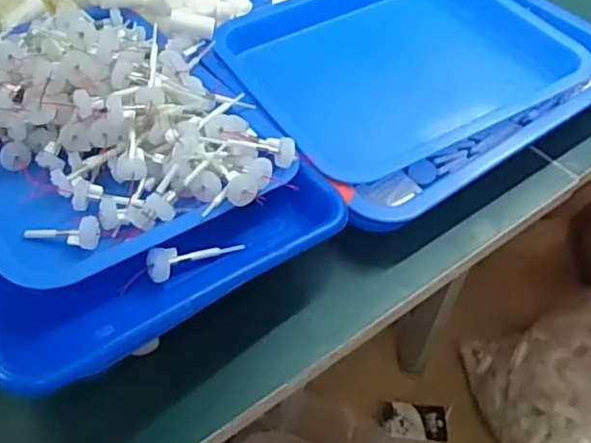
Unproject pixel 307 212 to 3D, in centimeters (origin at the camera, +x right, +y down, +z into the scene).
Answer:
(0.7, -0.8, 44.1)

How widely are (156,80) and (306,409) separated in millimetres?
641

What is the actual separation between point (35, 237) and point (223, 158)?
135 mm

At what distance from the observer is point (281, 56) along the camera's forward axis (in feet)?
2.03

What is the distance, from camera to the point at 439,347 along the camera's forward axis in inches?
47.69

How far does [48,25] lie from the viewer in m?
0.46

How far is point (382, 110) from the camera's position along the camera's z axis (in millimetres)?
705

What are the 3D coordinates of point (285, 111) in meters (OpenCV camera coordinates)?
(-0.013, -0.120, 0.657)

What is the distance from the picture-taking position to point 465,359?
1196 millimetres

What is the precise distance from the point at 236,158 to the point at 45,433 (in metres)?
0.21

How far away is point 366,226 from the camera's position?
1.478 ft

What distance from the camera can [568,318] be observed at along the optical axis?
43.37 inches

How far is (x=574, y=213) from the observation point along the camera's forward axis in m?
1.47

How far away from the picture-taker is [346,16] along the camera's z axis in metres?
0.64

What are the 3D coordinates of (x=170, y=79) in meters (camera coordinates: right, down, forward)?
(-0.092, -0.104, 0.431)
